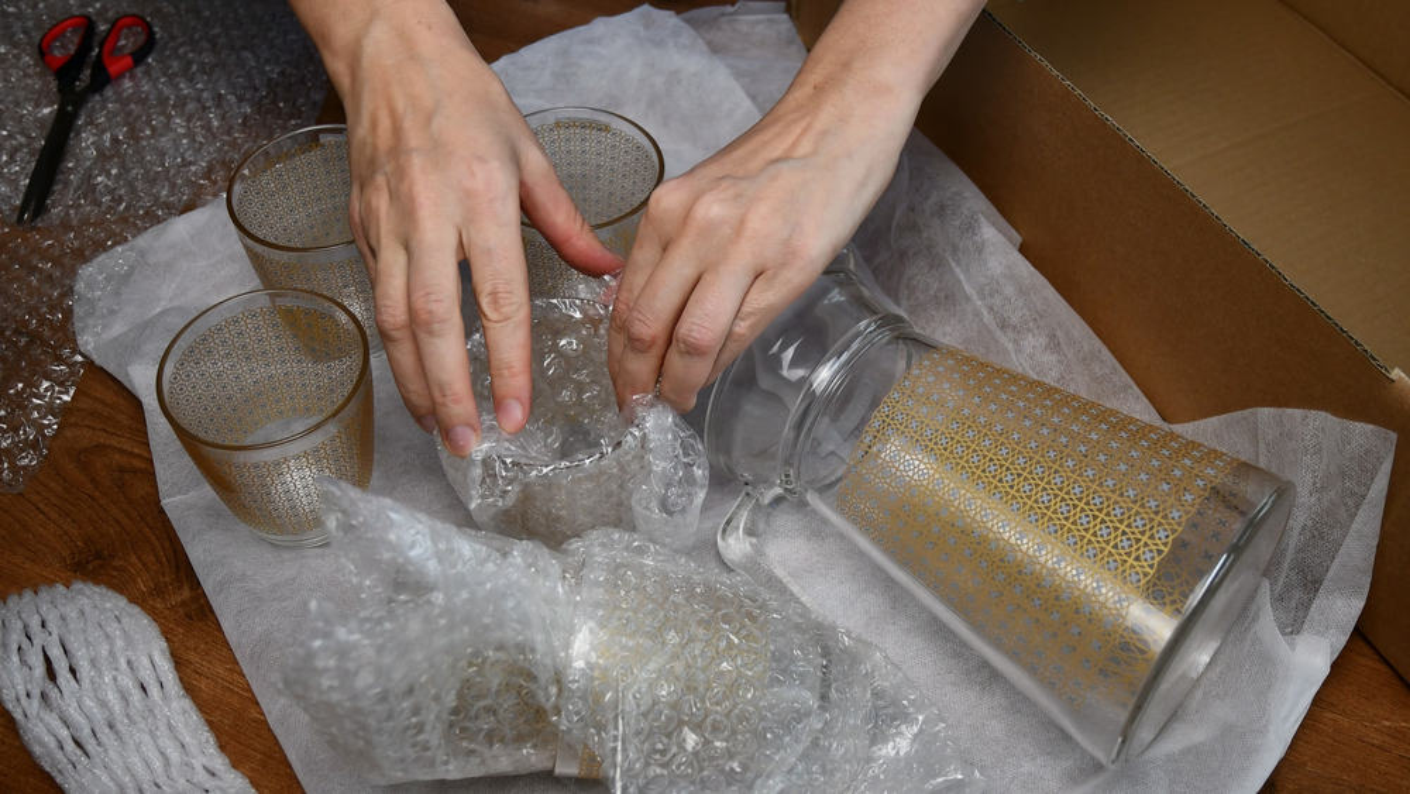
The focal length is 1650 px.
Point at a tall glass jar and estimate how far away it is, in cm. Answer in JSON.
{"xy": [1001, 507], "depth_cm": 68.3}
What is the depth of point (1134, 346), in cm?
83.2
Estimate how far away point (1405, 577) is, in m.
0.705
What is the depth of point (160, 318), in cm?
84.1
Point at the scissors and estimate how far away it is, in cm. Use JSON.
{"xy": [78, 93], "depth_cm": 94.5}
